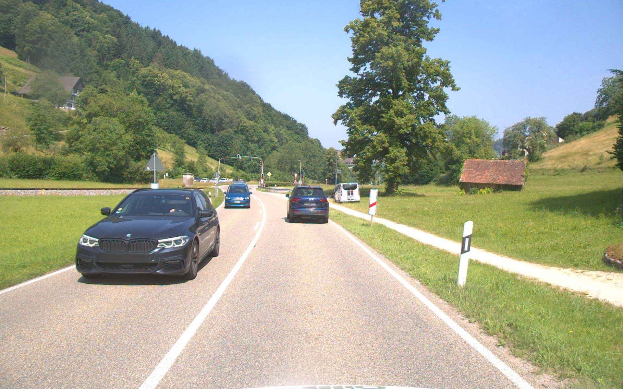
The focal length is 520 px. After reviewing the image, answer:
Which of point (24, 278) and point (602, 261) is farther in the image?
point (602, 261)

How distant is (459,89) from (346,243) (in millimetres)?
49724

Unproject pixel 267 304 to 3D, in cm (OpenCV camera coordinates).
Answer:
(-68, 148, 719)

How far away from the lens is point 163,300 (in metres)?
7.25

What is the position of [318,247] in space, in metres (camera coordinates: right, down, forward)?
(0.04, 1.43, 13.98)

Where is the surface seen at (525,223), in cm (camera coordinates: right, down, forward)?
(852, 125, 2138)

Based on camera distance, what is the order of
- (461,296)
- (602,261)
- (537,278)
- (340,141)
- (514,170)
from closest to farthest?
1. (461,296)
2. (537,278)
3. (602,261)
4. (514,170)
5. (340,141)

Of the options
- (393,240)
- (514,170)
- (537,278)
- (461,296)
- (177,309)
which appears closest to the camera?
(177,309)

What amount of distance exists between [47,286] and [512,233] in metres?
16.1

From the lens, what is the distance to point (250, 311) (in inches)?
264

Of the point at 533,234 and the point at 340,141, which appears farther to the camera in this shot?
the point at 340,141

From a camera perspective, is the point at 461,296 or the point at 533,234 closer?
the point at 461,296

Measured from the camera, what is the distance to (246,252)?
12.7 meters

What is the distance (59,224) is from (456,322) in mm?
24415

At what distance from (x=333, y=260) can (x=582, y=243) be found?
796cm

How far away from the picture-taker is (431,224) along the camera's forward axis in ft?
78.1

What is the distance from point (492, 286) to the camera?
7.83 metres

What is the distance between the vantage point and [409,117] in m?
57.3

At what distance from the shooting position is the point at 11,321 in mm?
5907

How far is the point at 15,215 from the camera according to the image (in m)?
30.2

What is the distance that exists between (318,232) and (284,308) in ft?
39.8

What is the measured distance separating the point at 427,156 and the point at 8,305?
66078 mm

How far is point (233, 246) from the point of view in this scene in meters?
14.1
